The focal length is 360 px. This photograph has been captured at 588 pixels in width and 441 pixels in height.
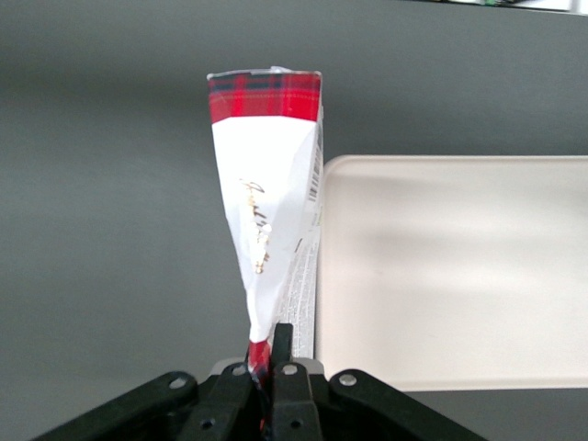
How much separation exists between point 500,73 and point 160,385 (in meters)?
0.43

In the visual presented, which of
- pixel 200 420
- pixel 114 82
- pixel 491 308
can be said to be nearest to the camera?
pixel 200 420

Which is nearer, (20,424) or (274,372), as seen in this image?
(274,372)

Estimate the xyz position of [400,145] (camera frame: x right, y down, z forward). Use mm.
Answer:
(113, -87, 388)

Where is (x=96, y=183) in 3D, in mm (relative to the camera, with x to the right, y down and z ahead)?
(-218, -46, 386)

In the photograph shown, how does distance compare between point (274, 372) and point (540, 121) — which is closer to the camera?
point (274, 372)

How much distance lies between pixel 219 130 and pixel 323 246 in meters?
0.28

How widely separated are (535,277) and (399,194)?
18.5 cm

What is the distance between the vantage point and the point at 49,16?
0.37m

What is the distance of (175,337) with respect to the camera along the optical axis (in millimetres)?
408

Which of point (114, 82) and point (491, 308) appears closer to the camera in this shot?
point (114, 82)

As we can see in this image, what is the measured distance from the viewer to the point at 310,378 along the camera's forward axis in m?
0.12

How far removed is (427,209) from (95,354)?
41.3 cm

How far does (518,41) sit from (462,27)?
63 millimetres

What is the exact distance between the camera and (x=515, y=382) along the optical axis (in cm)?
42.0

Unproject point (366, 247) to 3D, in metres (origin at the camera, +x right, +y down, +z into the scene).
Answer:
(0.077, 0.025, 0.398)

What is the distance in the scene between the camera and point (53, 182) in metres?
0.39

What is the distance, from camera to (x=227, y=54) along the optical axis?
14.71 inches

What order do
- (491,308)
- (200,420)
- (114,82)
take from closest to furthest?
(200,420) → (114,82) → (491,308)

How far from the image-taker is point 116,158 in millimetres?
383

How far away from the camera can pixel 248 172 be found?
0.392 feet

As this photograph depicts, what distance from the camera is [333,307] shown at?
1.327 feet

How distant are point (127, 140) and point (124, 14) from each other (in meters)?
0.13
